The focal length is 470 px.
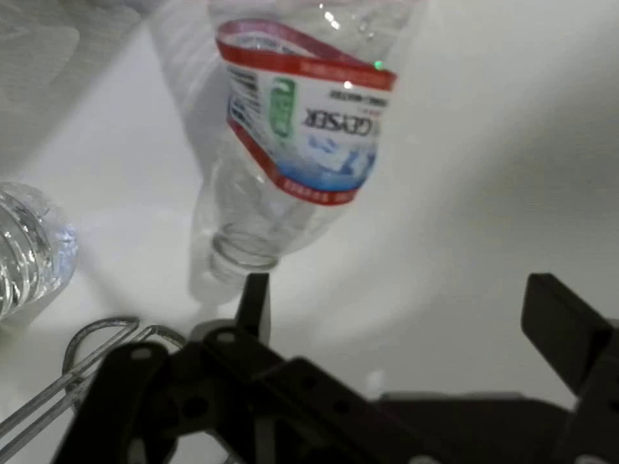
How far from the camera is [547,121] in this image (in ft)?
0.549

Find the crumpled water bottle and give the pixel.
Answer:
(307,133)

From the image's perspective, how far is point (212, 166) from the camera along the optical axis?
8.56 inches

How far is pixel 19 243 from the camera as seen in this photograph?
0.228 meters

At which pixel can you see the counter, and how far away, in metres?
[474,84], 0.171 metres

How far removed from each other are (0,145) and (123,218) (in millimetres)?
78

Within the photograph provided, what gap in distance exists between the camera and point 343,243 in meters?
0.211

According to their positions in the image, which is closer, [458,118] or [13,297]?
[458,118]

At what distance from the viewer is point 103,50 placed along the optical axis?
210 millimetres

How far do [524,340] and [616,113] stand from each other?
0.096m

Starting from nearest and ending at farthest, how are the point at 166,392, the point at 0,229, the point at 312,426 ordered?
the point at 312,426 → the point at 166,392 → the point at 0,229

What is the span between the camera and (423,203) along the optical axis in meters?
0.193

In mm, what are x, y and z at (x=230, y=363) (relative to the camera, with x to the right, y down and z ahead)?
(-18, 29, 105)

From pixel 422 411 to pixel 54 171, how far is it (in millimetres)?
229

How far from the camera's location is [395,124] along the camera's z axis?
18.5 cm

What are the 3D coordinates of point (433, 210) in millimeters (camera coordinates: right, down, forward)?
(51, -9, 193)

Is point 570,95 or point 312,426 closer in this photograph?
point 312,426

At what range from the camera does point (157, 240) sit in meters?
0.243

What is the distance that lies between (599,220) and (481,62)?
0.236ft
